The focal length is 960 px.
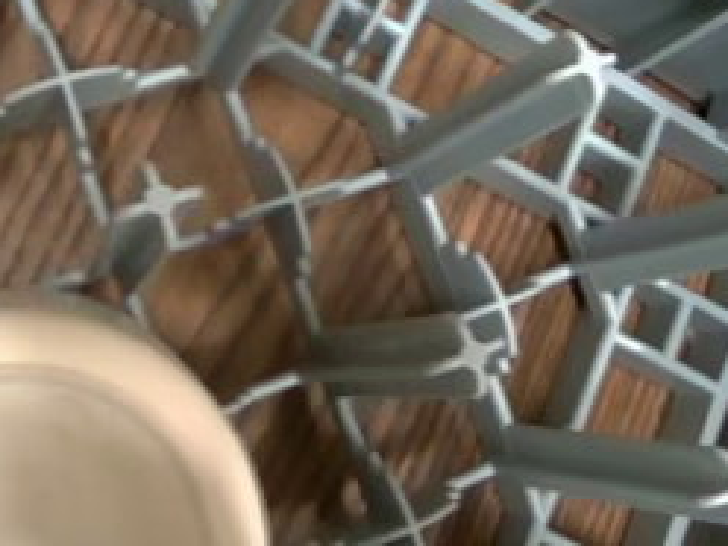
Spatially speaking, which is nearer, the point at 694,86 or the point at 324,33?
the point at 324,33

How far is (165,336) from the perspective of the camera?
0.219 meters

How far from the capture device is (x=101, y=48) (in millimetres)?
222

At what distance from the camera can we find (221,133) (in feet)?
0.746

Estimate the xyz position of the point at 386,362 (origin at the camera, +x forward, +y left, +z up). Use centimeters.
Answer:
(19.9, -0.4, -1.9)

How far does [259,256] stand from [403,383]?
5.3cm

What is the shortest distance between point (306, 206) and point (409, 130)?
29mm

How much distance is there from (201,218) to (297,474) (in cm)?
6.4

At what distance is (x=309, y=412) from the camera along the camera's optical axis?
0.743 ft

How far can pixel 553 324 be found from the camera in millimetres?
251

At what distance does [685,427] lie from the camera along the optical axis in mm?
252

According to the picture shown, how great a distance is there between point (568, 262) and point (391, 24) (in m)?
0.073

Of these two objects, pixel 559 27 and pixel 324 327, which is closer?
pixel 324 327

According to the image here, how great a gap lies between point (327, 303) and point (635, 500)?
0.084 meters

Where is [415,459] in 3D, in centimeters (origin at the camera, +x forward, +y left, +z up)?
(23.2, -1.2, -4.5)

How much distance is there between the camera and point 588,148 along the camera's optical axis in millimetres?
244

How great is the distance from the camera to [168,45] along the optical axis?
22.8cm

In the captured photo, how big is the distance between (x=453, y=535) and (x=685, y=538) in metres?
0.064

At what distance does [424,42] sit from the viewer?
247 mm

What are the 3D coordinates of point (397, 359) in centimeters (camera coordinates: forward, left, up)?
(19.7, -0.7, -1.8)
